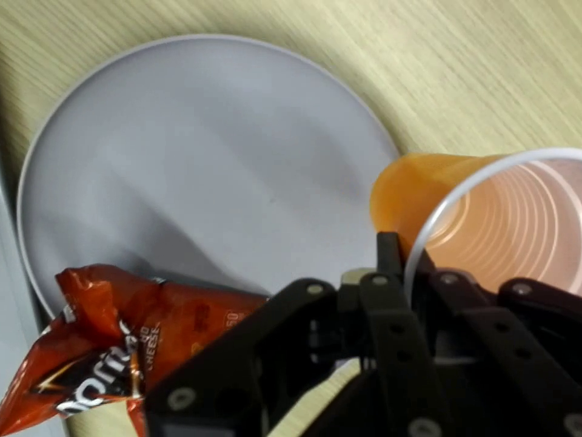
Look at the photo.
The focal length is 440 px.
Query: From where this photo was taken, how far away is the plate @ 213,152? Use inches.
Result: 11.7 inches.
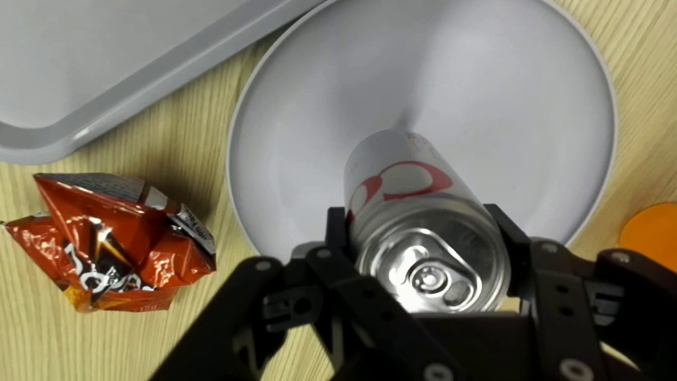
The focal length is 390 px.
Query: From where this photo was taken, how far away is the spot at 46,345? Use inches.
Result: 14.5 inches.
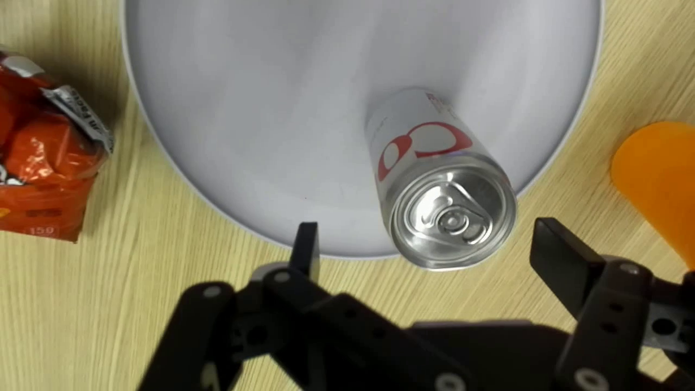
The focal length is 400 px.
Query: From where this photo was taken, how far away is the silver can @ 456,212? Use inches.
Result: 6.4 inches.
